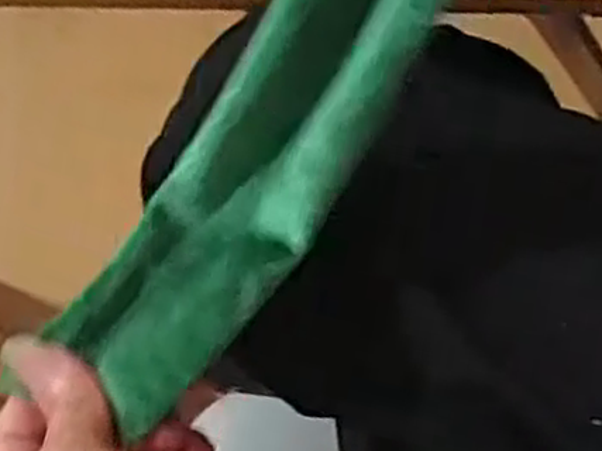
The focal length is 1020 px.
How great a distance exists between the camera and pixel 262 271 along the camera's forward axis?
1.040 ft

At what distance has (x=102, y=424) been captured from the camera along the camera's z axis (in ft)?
1.01

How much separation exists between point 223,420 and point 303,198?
0.560 feet

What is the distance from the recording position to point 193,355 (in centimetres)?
32.2

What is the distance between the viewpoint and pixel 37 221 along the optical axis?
865 millimetres

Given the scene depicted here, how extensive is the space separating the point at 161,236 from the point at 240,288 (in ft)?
0.11

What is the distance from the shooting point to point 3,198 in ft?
2.87

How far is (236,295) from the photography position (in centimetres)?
31.9

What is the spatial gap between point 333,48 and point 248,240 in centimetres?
6.5

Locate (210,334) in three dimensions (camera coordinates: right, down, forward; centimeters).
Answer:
(-2.8, 3.5, 32.1)

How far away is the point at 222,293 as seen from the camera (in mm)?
320

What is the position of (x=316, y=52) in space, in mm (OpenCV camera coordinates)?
(5, -48, 294)

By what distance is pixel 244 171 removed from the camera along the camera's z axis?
31.6 cm

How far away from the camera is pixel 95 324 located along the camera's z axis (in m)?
0.34

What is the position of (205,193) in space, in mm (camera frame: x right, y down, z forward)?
(-29, -9, 320)
